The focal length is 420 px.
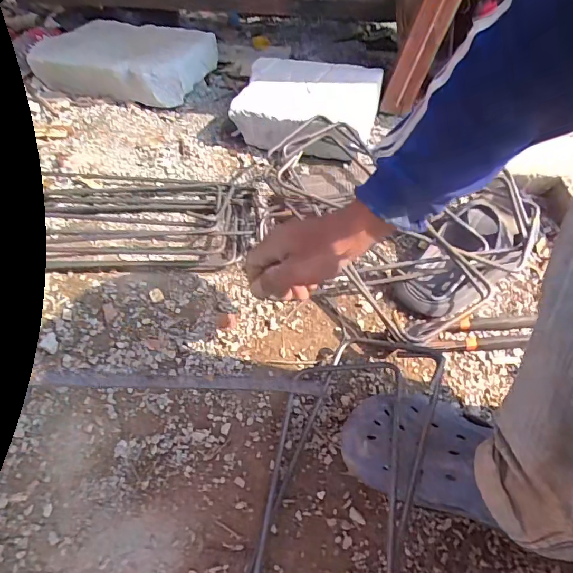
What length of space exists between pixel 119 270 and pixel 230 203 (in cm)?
19.8

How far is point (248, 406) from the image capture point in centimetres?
49.0

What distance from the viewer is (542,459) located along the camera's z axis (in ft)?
1.00

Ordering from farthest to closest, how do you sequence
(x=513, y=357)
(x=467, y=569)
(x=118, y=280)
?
(x=118, y=280) → (x=513, y=357) → (x=467, y=569)

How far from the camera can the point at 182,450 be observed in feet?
1.51

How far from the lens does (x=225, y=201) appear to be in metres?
0.67

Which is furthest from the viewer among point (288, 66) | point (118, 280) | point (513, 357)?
point (288, 66)

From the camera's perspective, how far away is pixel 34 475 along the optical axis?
1.452 ft

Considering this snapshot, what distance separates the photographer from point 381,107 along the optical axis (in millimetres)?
835

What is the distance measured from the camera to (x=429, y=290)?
1.899 ft

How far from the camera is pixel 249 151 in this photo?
2.483 ft

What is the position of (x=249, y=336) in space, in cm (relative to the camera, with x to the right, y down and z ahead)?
(-4.8, 6.5, 54.5)

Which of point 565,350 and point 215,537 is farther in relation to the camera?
point 215,537

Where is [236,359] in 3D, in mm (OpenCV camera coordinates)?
(-63, 91, 527)

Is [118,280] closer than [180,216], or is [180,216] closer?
[118,280]

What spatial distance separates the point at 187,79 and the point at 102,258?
0.44 meters

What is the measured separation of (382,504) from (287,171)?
0.45 m

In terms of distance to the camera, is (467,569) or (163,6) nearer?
(467,569)

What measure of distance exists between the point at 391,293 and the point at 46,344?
1.499 ft

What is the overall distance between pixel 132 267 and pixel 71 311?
0.10m

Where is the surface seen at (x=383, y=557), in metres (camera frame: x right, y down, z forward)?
(0.091, 0.255, 0.396)

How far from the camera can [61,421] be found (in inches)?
18.83

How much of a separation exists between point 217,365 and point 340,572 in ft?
0.83
